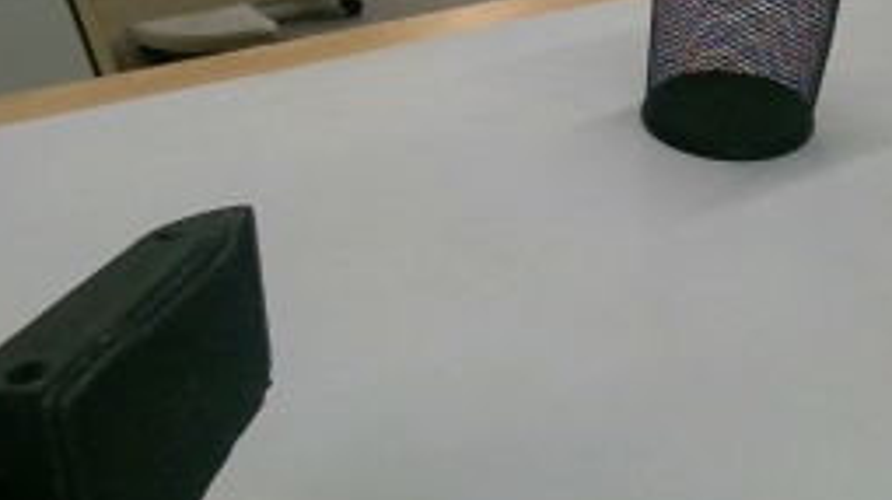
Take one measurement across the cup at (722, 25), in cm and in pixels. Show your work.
True size ≈ 7.7 cm
Edge pixels: (651, 23), (833, 29)
Apparent size = √((833 - 651)² + (29 - 23)²) = 182 px
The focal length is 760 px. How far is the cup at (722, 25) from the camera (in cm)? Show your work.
Depth = focal length · true size / apparent size = 760 · 7.7 / 182 = 32.2 cm
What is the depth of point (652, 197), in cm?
31.9
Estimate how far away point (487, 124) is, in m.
0.38
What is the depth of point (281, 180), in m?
0.33
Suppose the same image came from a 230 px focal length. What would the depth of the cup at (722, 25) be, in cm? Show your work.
Depth = focal length · true size / apparent size = 230 · 7.7 / 182 = 9.7 cm
